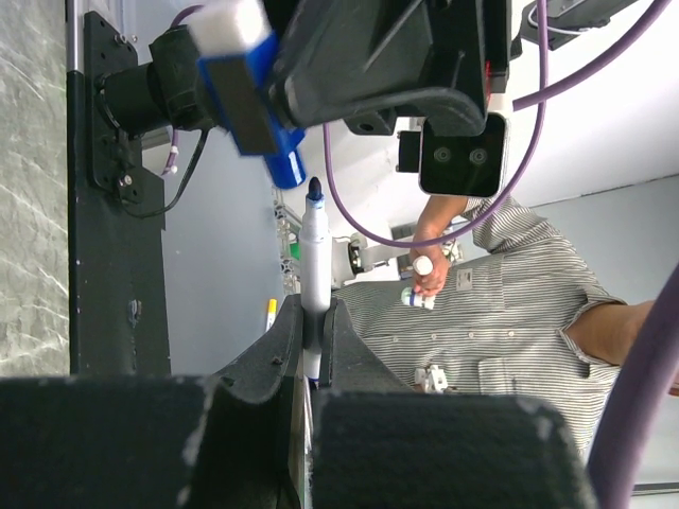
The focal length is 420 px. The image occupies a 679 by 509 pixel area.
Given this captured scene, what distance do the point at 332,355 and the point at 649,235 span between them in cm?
283.3

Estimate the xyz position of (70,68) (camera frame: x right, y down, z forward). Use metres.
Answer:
(-0.259, -0.183, 0.398)

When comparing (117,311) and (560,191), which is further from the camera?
(560,191)

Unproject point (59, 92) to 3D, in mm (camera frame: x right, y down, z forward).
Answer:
(-257, -152, 379)

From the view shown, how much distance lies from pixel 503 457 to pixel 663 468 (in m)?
2.612

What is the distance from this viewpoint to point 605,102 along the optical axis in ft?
5.128

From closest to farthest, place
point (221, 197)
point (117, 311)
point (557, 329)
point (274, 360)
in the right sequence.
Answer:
point (274, 360) → point (117, 311) → point (221, 197) → point (557, 329)

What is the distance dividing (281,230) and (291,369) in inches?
32.72

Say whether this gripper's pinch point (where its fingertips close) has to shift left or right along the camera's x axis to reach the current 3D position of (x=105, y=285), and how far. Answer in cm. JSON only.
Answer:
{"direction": "left", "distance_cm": 21.0}

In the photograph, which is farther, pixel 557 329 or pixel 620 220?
pixel 620 220

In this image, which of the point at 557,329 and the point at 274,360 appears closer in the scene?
the point at 274,360

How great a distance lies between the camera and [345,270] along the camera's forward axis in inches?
44.45

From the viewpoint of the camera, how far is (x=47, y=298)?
0.326 metres

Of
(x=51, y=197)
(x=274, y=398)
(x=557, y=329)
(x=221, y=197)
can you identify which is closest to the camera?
(x=274, y=398)

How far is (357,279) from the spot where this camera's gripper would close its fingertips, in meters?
1.048

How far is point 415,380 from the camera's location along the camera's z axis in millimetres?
995

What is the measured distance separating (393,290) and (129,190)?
803 mm

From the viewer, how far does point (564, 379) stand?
94.8 cm

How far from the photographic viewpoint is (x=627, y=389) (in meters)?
0.069

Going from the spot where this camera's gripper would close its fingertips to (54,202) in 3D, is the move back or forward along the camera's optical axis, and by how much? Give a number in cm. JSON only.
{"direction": "forward", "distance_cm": 20.1}

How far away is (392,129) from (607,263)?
2.634 metres

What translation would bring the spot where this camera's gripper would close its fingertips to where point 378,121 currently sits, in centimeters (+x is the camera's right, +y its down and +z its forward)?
(2.3, -7.6, 2.8)

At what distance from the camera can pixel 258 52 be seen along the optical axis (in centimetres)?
7.7

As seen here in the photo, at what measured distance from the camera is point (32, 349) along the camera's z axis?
0.305 metres

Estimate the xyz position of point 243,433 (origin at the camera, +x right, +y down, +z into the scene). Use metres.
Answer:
(-0.011, 0.020, 0.047)

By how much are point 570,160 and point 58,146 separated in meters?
2.178

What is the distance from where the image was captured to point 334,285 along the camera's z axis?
114.6 cm
